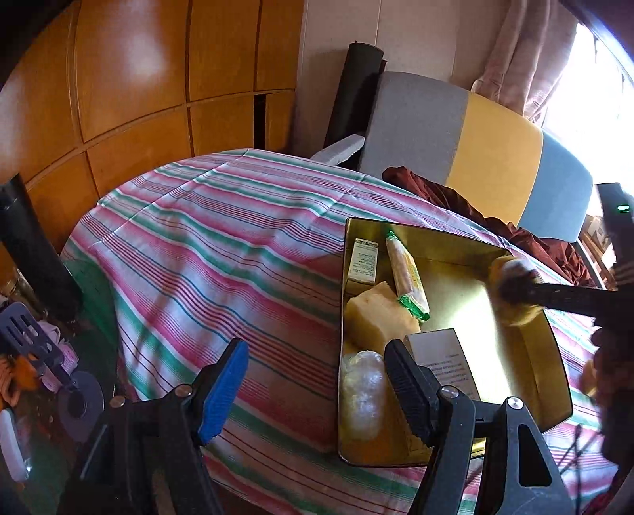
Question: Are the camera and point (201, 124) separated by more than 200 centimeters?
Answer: Nope

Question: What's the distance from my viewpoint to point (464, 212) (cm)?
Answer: Maybe 50.7 centimeters.

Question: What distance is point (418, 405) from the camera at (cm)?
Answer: 7.2 centimeters.

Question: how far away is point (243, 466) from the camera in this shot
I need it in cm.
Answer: It's roughly 14.6 centimeters from the lens.

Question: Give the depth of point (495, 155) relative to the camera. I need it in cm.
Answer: Around 68.3 centimeters.

